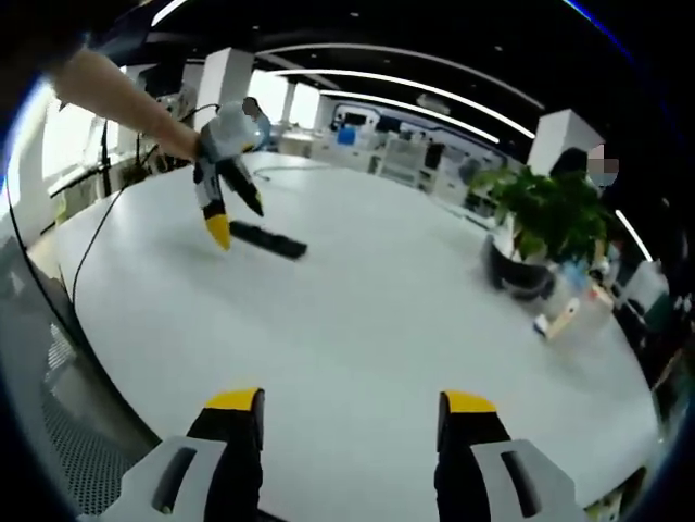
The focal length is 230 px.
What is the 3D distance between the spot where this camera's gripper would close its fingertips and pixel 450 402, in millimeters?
53

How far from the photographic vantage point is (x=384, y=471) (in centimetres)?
13.1

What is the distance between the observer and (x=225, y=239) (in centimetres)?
28.8

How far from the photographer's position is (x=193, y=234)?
324mm

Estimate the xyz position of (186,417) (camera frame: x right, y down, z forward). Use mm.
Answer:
(-129, 109, 125)

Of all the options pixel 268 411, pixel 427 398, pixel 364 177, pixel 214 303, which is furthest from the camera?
pixel 364 177

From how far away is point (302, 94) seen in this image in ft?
12.677

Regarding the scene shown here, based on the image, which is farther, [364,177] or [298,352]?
[364,177]

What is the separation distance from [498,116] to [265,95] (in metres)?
4.583

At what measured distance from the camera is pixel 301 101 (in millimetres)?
3984

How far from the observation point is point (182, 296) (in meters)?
0.221

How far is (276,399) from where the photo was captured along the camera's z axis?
16.5 centimetres

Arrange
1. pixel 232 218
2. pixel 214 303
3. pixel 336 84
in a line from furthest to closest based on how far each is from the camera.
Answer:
pixel 336 84 > pixel 232 218 > pixel 214 303

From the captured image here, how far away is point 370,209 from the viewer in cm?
58.2

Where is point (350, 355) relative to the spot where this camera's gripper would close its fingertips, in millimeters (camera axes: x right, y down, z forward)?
(-9, 19, 92)

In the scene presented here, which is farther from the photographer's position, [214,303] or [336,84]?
[336,84]

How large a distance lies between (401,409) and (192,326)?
0.220 meters

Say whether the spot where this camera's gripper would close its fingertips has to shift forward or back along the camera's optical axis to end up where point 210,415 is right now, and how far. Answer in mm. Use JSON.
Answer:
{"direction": "back", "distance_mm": 59}

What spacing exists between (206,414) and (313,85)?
6.076 metres

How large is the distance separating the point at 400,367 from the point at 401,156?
249.7 cm

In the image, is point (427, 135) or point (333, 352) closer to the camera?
point (333, 352)

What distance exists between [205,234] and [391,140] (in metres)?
2.414

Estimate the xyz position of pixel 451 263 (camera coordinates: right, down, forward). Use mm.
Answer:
(212, -34, 438)

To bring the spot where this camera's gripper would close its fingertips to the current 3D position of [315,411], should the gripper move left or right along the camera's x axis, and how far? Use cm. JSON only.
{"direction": "left", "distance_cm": 3.8}

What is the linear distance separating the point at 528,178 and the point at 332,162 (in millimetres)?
2437

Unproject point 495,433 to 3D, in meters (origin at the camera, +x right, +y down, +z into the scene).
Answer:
(0.058, 0.061, 0.062)

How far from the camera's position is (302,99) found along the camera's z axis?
3963mm
